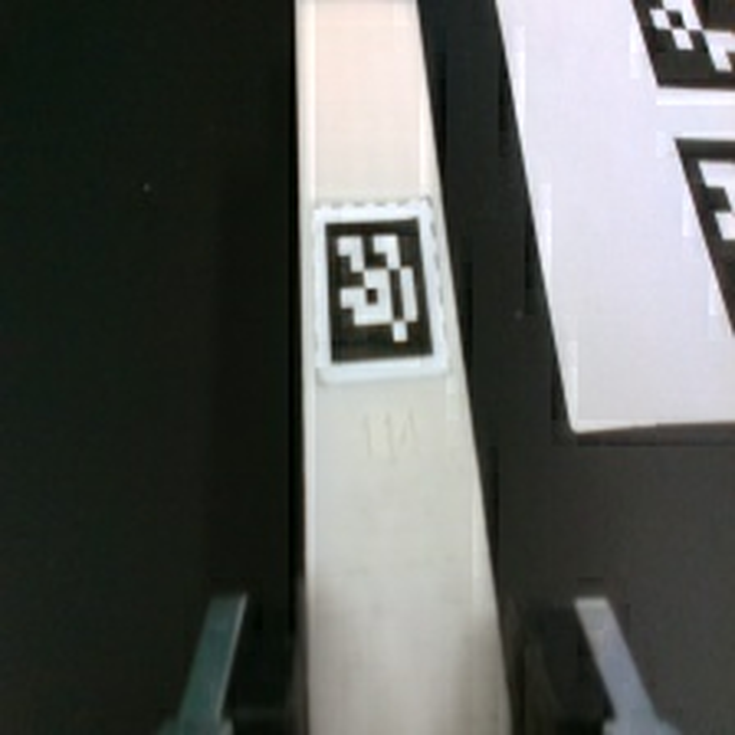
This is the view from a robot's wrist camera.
the surface at (x=621, y=411) z distance from camera (centimetres) = 14
excess range of the surface at (x=27, y=152) relative to the surface at (x=546, y=503) (centimetres) = 2
depth reading for the surface at (x=152, y=506) (centimetres) = 12
viewer distance to the surface at (x=690, y=687) (centimetres) = 11
